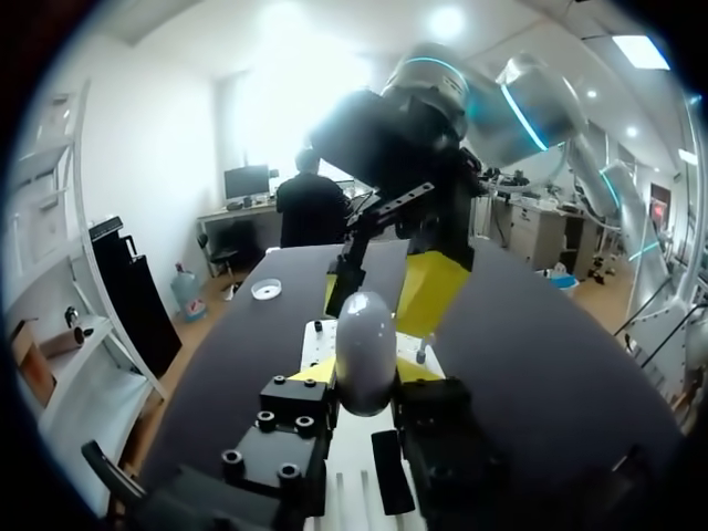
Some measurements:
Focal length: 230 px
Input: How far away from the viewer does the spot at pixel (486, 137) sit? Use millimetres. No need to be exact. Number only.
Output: 220
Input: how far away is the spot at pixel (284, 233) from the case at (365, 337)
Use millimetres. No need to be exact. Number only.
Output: 1838
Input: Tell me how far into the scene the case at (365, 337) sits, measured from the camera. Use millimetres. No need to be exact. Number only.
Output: 73
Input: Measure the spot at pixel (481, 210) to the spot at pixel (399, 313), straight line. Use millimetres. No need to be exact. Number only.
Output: 2507
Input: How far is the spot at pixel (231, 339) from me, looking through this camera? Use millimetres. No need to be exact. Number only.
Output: 301
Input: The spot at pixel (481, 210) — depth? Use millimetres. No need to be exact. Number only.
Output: 2191
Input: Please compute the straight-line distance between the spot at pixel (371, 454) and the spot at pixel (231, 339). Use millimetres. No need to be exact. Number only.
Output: 261
